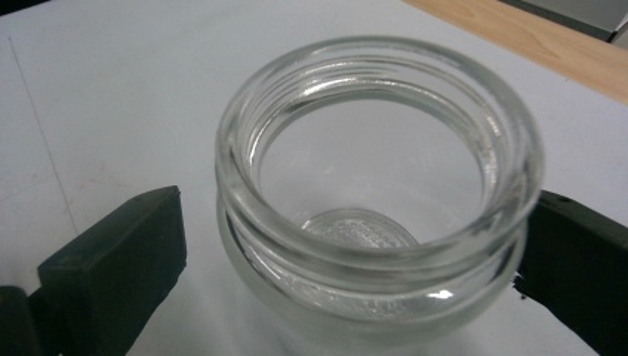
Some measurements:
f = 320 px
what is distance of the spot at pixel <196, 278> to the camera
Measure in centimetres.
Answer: Around 15.1 centimetres
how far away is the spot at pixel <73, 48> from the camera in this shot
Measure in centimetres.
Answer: Around 26.9 centimetres
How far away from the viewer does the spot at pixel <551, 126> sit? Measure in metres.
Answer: Around 0.190 metres
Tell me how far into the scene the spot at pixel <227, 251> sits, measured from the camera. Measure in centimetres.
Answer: Around 15.4 centimetres
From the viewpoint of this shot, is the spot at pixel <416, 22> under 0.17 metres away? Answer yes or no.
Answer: No
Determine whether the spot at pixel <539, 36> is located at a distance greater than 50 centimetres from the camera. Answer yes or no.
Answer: No
